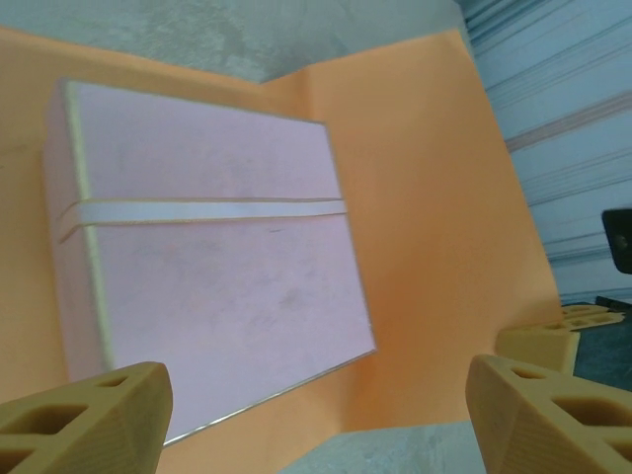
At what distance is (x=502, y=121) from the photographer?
71.9 centimetres

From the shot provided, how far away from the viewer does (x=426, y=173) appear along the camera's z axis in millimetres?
267

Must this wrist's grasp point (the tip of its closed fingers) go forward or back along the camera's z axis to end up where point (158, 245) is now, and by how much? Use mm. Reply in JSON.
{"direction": "forward", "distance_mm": 66}

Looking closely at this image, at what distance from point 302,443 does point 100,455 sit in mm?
225

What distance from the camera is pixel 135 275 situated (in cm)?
15.1

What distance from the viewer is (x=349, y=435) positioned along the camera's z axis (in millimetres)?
292

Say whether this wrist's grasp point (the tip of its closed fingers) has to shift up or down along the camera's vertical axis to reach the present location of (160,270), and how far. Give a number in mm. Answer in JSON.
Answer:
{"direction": "up", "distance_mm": 20}

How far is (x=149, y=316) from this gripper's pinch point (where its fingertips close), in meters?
0.086

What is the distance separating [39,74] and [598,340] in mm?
326

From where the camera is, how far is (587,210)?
0.635m

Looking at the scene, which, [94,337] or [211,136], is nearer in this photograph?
[94,337]

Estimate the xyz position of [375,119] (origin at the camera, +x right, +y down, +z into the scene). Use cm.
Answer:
(4.7, -8.5, 28.6)

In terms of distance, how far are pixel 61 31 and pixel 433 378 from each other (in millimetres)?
307

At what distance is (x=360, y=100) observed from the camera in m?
0.293

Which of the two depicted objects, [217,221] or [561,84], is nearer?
[217,221]

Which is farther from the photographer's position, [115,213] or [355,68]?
[355,68]

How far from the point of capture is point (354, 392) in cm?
28.4

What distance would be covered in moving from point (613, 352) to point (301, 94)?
0.260 meters

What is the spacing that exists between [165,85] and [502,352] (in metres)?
0.271

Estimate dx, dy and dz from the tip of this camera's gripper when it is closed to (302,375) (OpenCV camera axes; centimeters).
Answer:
(-0.5, 3.6, 9.8)

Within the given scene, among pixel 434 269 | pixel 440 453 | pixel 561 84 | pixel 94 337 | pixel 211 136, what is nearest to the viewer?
pixel 94 337

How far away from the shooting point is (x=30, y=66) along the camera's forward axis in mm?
205

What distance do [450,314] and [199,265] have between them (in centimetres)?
16.1

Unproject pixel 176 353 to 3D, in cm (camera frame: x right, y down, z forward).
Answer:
(-5.5, 4.8, 15.4)

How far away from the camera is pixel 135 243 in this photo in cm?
15.3

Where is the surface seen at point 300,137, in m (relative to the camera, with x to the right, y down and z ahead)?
(-0.007, -0.058, 0.229)

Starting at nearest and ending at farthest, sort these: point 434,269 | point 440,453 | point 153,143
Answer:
1. point 153,143
2. point 434,269
3. point 440,453
